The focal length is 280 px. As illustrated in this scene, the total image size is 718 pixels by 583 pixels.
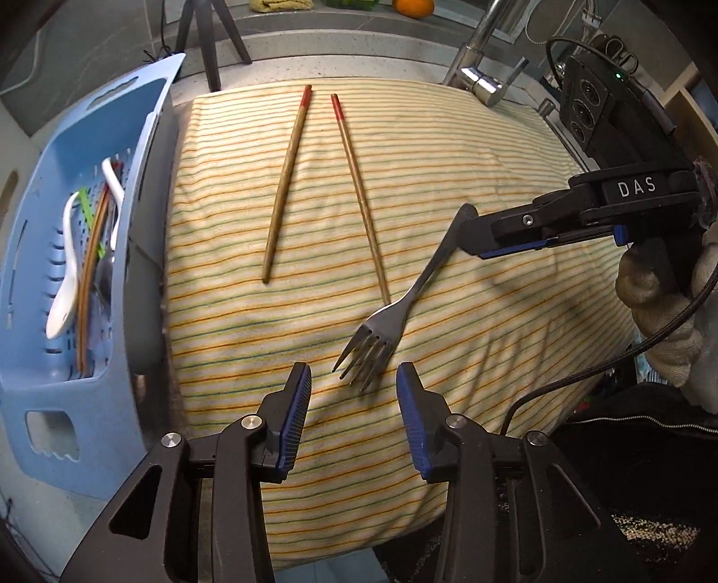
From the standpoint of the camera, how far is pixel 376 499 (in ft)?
0.449

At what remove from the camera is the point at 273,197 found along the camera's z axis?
0.602 ft

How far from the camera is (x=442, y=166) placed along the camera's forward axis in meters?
0.223

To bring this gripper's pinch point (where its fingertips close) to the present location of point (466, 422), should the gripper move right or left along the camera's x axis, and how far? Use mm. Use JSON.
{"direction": "right", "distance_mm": 35}

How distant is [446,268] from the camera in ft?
0.628

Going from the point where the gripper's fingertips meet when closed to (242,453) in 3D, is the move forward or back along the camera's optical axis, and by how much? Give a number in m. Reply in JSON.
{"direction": "back", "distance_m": 0.066}

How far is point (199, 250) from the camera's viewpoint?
0.164 metres

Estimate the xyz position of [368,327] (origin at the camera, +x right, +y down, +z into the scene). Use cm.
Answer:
(0.9, 1.7, 16.5)

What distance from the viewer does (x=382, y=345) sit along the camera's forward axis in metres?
0.164

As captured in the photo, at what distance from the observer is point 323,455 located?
0.140 meters

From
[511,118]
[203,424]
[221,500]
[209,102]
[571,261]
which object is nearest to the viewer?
[221,500]

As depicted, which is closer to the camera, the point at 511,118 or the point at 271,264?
the point at 271,264

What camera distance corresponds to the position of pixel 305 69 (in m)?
0.298

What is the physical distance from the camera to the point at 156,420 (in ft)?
0.473

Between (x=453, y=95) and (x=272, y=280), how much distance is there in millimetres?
337

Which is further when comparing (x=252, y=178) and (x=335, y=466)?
(x=252, y=178)

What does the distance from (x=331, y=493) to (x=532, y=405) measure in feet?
0.531

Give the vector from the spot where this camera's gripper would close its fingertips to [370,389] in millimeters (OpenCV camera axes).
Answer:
(10, 18, 25)

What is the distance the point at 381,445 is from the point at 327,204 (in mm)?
164

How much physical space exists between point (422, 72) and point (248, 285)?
18.49 inches

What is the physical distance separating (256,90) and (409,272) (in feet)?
0.798

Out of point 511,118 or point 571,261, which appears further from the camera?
point 511,118

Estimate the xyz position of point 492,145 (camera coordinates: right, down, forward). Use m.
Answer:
(0.159, -0.177, 0.253)

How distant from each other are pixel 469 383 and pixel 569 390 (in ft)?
0.402

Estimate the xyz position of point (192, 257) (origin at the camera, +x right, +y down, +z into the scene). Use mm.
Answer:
(-108, -28, 162)

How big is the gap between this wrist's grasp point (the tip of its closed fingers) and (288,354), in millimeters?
43

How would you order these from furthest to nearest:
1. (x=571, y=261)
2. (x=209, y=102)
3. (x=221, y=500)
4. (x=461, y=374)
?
(x=571, y=261) → (x=209, y=102) → (x=461, y=374) → (x=221, y=500)
